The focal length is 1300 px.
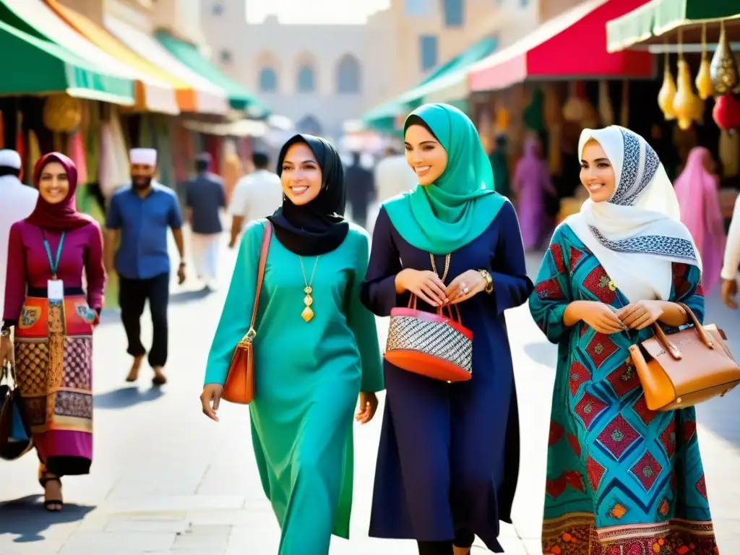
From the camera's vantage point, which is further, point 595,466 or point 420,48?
point 420,48

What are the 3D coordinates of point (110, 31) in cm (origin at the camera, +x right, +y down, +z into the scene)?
(-377, -357, 1886)

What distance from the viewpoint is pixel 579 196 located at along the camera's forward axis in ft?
52.5

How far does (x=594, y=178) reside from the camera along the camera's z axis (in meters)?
4.37

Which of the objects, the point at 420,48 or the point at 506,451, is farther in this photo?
the point at 420,48

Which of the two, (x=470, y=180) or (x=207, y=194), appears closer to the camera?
(x=470, y=180)

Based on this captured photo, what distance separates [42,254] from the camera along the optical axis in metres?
5.77

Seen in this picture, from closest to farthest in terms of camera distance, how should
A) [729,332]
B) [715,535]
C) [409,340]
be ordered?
[409,340] → [715,535] → [729,332]

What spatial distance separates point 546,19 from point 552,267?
1648 cm

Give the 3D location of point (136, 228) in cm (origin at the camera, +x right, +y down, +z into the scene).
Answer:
(-159, -33, 882)

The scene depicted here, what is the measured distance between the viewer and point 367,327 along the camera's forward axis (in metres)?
4.59

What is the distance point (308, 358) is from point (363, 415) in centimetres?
43

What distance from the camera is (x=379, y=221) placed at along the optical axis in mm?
4316

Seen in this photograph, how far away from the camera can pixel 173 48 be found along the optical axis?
26.2m

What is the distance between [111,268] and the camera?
13086mm

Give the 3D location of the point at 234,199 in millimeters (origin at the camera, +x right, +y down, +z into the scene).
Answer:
(-1365, -783, 13094)

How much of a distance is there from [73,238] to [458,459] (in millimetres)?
2474

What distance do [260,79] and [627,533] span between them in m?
68.2

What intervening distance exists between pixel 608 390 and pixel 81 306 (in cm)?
264

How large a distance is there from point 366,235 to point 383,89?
60138 millimetres

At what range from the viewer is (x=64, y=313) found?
5.84 meters

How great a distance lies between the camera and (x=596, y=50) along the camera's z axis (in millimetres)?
13734

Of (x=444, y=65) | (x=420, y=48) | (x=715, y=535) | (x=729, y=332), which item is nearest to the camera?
(x=715, y=535)
